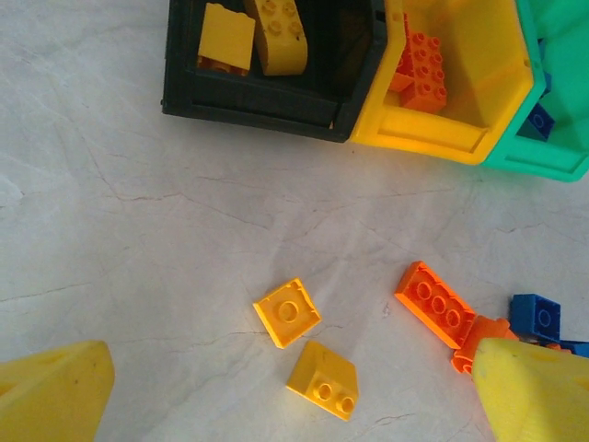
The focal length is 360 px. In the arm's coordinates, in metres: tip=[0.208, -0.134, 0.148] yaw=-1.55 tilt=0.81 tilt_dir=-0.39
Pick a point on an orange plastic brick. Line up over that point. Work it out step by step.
Orange plastic brick: pixel (421, 292)
Going straight down, the gripper lands at: (201, 339)
Offset right in the picture ≈ 0.157 m
Offset up in the picture ≈ 0.031 m
Picture right, in the arm's axes = (cos(yaw), sin(yaw)) = (cos(-1.55), sin(-1.55)) = (0.021, -1.000)
Picture up, in the arm's axes = (-sin(yaw), cos(yaw)) = (1.000, 0.021)
Move = offset right × picture right + offset up × picture up = 0.157 × (0.021, -1.000) + 0.031 × (1.000, 0.021) = (0.034, -0.156) m
New position = tip + move = (0.208, -0.134) + (0.034, -0.156) = (0.242, -0.290) m
Length of the move = √(0.034² + (-0.156)²) = 0.160 m
Lined up before moving (within 0.02 m)? 0.160 ≥ 0.02, so no
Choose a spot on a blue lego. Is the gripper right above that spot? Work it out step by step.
Blue lego: pixel (535, 315)
Going straight down, the gripper lands at: (201, 339)
Offset right in the picture ≈ 0.257 m
Offset up in the picture ≈ 0.014 m
Picture right, in the arm's axes = (cos(yaw), sin(yaw)) = (cos(-1.55), sin(-1.55)) = (0.021, -1.000)
Picture up, in the arm's axes = (-sin(yaw), cos(yaw)) = (1.000, 0.021)
Move = offset right × picture right + offset up × picture up = 0.257 × (0.021, -1.000) + 0.014 × (1.000, 0.021) = (0.019, -0.257) m
New position = tip + move = (0.208, -0.134) + (0.019, -0.257) = (0.227, -0.391) m
Length of the move = √(0.019² + (-0.257)²) = 0.258 m
Lined up (within 0.02 m)? 0.258 ≥ 0.02, so no
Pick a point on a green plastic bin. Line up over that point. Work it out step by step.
Green plastic bin: pixel (559, 22)
Going straight down, the gripper lands at: (201, 339)
Offset right in the picture ≈ 0.311 m
Offset up in the picture ≈ 0.287 m
Picture right, in the arm's axes = (cos(yaw), sin(yaw)) = (cos(-1.55), sin(-1.55)) = (0.021, -1.000)
Picture up, in the arm's axes = (-sin(yaw), cos(yaw)) = (1.000, 0.021)
Move = offset right × picture right + offset up × picture up = 0.311 × (0.021, -1.000) + 0.287 × (1.000, 0.021) = (0.294, -0.305) m
New position = tip + move = (0.208, -0.134) + (0.294, -0.305) = (0.502, -0.439) m
Length of the move = √(0.294² + (-0.305)²) = 0.424 m
Lined up before moving (within 0.02 m)? 0.424 ≥ 0.02, so no
